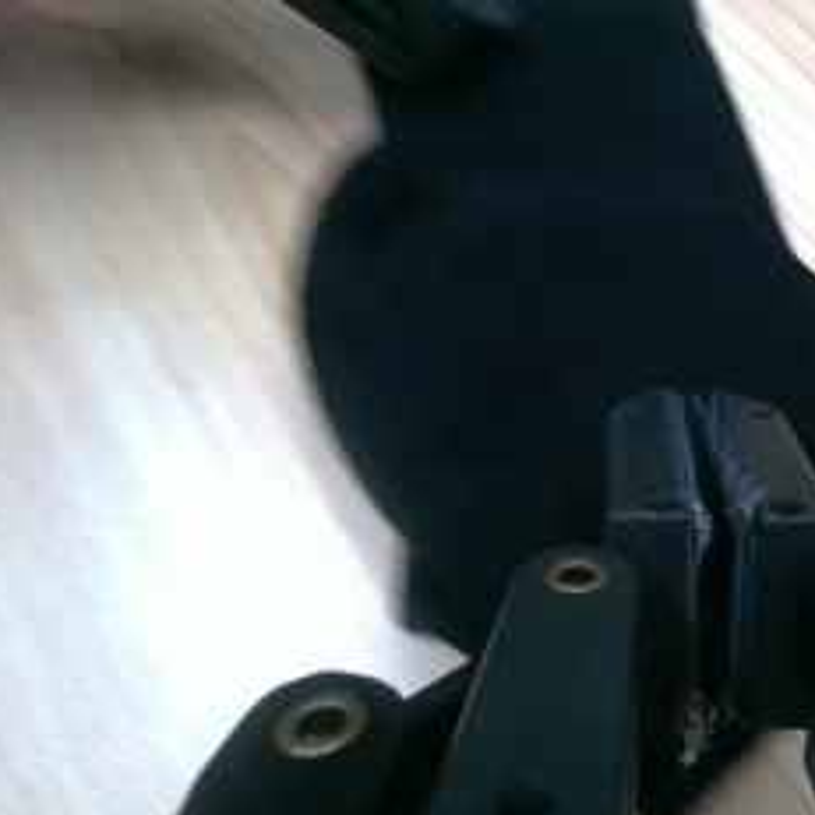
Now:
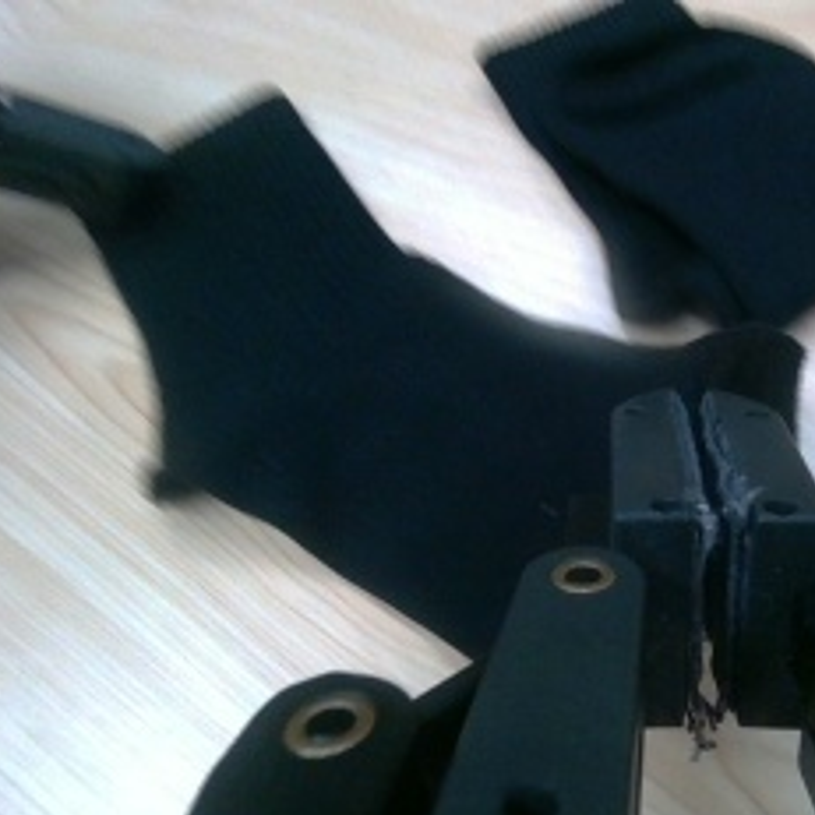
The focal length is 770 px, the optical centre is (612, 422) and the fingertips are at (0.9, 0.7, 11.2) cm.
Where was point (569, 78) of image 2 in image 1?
out of view
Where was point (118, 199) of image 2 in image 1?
[431, 54]
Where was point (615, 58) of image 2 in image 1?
out of view
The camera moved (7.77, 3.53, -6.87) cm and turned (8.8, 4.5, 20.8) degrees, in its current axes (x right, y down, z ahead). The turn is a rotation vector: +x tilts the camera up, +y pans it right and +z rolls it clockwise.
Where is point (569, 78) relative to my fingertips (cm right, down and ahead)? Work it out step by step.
Match in image 1: out of view, so can't triangulate
Depth by eye ≈ 24.4 cm
Right of the camera = (x - centre x) × depth / focal length = (569 - 612) × 24.4 / 770 = -1.4 cm
Down from the camera = (y - centre y) × depth / focal length = (78 - 422) × 24.4 / 770 = -10.9 cm
Offset = (right, down, depth) - fingertips = (-1.4, -10.9, 24.4) - (0.9, 0.7, 11.2) = (-2.3, -11.6, 13.2) cm
If I closed now, would that point be between the fingertips? no
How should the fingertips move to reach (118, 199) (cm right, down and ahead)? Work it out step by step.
Match in image 1: (431, 54)
Lens distortion: small
Corrected for the turn = (431, 54) rotated by (-8.8, -4.5, -20.8) degrees = (282, 275)
Shift in x = 282 - 118 = 164 px
Pixels from centre = 282 - 612 = -330 px
Depth = (focal length × move right - pixels from centre × move ahead) / shift = (770 × 7.77 - (-330) × (-6.87)) / 164 = (5982.9 - 2267.1) / 164 = 3715.8 / 164 = 22.7 cm
Right of the camera ≈ -14.8 cm
Down from the camera ≈ -6.6 cm
Offset = (right, down, depth) - fingertips = (-14.8, -6.6, 22.7) - (0.9, 0.7, 11.2) = (-15.7, -7.3, 11.5) cm
If I closed now, would that point be between the fingertips? no
